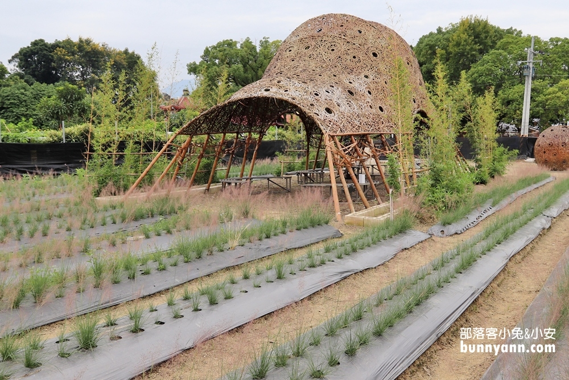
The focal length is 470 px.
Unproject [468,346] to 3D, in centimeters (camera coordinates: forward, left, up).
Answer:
(372, -146, -124)

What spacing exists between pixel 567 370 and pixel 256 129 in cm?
1112

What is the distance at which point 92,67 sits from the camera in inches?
1759

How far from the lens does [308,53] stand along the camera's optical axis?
11.3 meters

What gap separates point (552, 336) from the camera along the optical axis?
320cm

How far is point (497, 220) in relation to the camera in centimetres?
741

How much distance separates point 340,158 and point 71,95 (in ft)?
61.2

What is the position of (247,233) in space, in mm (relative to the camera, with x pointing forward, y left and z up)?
(6449, 516, -607)

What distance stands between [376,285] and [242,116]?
8382 mm

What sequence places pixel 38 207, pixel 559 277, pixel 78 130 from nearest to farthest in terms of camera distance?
pixel 559 277 < pixel 38 207 < pixel 78 130

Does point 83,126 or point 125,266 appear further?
point 83,126

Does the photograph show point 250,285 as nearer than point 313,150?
Yes

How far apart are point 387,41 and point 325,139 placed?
3.66m

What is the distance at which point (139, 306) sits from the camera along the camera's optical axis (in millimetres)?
4141

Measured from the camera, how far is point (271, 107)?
13125 millimetres

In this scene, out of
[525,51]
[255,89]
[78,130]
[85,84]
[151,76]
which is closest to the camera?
[255,89]

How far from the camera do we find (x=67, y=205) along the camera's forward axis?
8516 millimetres

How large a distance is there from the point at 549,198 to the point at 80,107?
68.8 ft

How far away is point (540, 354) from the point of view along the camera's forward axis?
290cm

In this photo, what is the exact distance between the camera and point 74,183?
10.5m

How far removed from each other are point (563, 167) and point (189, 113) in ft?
50.0

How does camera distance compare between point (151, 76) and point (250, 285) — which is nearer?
point (250, 285)

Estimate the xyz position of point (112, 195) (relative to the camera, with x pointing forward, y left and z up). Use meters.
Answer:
(10.23, 3.78, -0.11)
